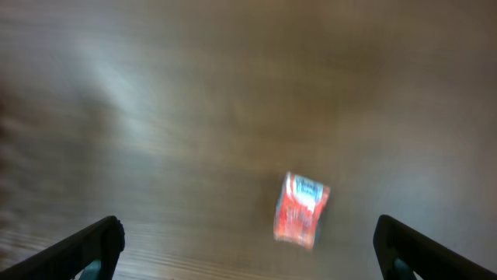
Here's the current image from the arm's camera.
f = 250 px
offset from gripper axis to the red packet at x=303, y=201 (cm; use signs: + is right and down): [6.3, 11.8]
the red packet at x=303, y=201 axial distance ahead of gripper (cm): 15.8
